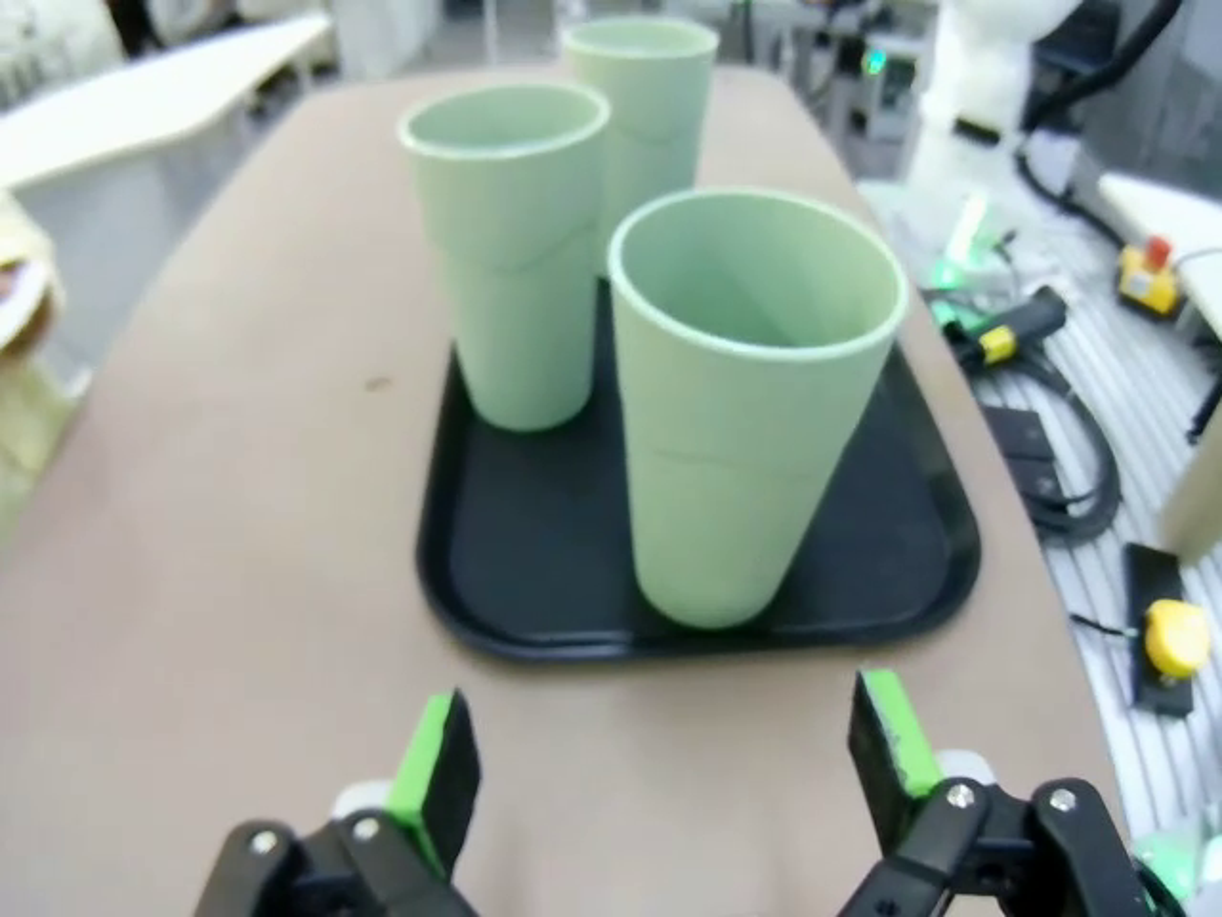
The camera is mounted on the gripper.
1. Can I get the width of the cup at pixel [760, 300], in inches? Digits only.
2.9
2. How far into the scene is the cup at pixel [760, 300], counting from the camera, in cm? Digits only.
24.1
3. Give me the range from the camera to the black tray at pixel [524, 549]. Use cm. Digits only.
31.9
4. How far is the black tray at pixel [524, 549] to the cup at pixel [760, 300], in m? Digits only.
0.155
